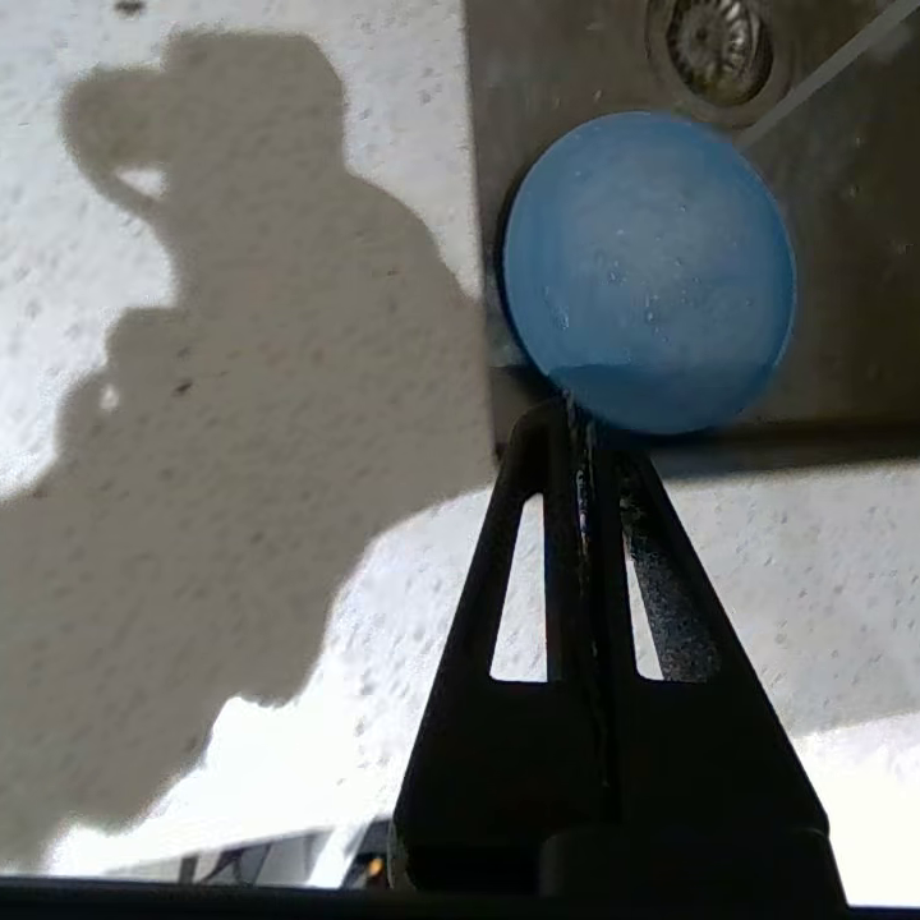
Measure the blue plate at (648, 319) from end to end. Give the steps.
True span: about 19.9 cm
Opposite edges: (648, 113), (648, 432)
Apparent span = 432 - 113 = 319 px
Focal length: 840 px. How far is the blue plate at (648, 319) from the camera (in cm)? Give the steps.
Distance from the camera = focal length * true span / apparent span = 840 * 19.9 / 319 = 52.4 cm
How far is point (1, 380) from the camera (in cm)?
23.2
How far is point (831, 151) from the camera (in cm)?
58.3
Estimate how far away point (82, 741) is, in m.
0.238
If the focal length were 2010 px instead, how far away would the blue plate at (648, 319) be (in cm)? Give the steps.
Distance from the camera = focal length * true span / apparent span = 2010 * 19.9 / 319 = 125.4 cm
